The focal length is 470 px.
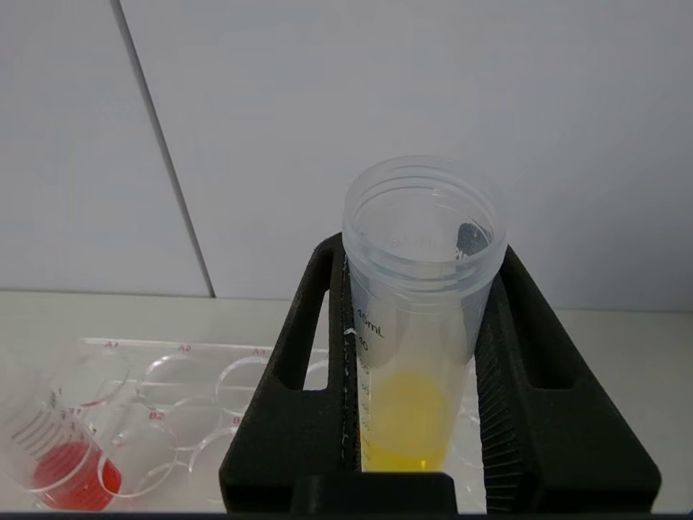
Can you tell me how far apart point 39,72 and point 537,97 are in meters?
0.256

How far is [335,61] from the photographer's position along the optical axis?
23.2 cm

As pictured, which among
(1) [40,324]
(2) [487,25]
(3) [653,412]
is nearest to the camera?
(2) [487,25]

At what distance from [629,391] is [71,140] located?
1.210 feet

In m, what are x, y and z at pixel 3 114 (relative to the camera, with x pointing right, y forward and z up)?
(-0.189, 0.269, 0.080)

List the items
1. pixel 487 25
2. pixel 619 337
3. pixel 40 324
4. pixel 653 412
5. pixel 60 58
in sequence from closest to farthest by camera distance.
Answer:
pixel 487 25 → pixel 60 58 → pixel 653 412 → pixel 619 337 → pixel 40 324

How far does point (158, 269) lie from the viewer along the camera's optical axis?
1.123 ft

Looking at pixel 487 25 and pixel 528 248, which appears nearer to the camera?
pixel 487 25

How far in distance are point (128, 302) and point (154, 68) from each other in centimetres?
18.7

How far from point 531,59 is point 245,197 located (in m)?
0.176

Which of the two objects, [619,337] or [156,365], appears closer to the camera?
[156,365]

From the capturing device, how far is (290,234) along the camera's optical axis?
0.310 metres

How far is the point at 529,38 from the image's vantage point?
21.7cm

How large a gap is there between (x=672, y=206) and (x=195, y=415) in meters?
0.305

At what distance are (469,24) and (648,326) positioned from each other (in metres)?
0.249

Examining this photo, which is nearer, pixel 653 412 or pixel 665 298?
pixel 653 412

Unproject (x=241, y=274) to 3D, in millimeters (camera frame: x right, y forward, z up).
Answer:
(-74, 339, -11)

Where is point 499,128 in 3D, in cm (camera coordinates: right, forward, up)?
(8.2, 24.7, 7.0)

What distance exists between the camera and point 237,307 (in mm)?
350

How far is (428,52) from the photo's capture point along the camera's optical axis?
22.5 centimetres

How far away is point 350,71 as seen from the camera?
9.23 inches

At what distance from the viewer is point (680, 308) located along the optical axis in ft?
1.077

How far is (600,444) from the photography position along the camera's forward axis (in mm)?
68
